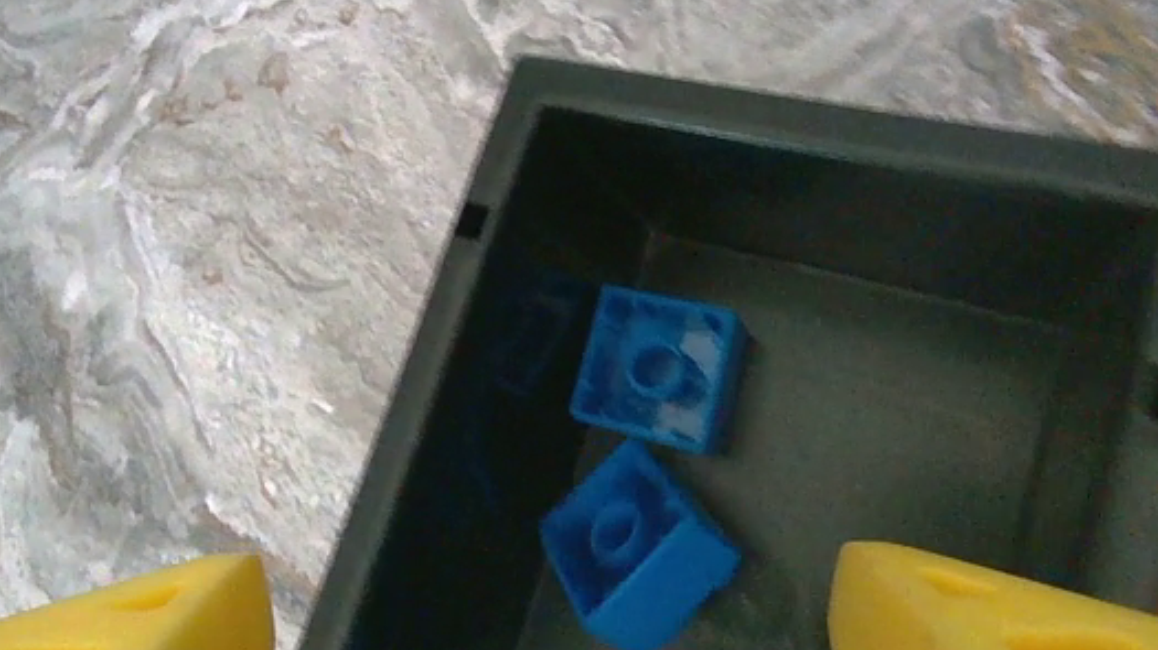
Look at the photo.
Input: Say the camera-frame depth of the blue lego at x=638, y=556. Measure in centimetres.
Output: 18 centimetres.
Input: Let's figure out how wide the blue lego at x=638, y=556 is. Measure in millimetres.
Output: 36 millimetres.
